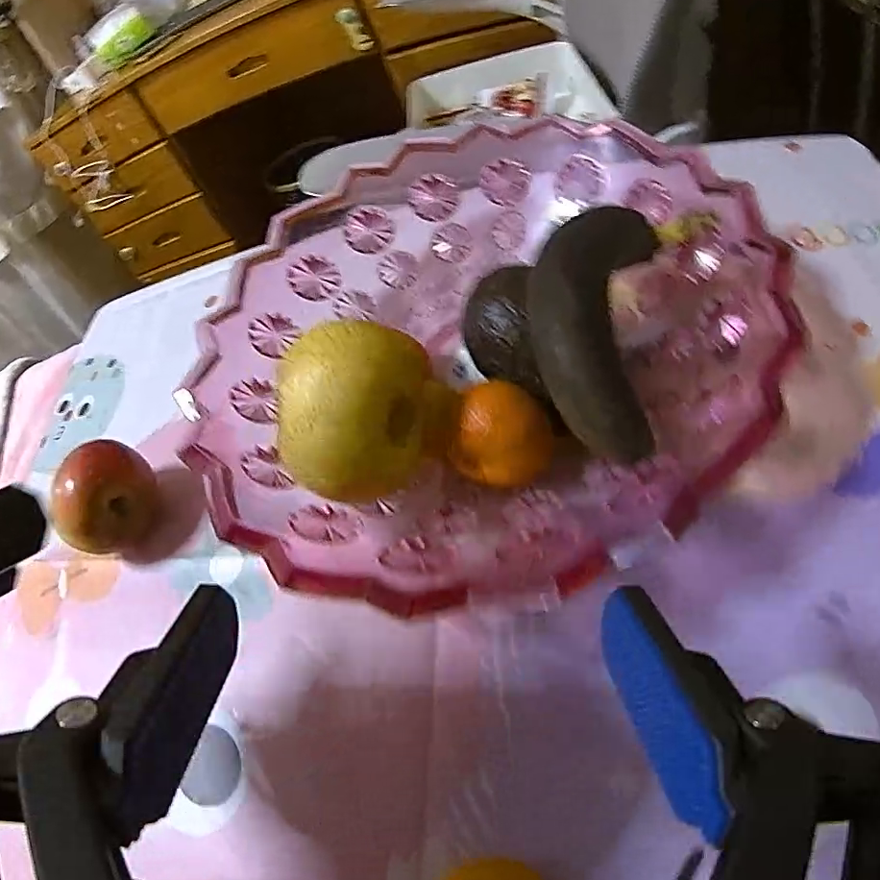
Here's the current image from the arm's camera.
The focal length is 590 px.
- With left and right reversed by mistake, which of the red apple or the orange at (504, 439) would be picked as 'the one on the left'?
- The orange.
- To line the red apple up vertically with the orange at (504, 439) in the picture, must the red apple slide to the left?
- No.
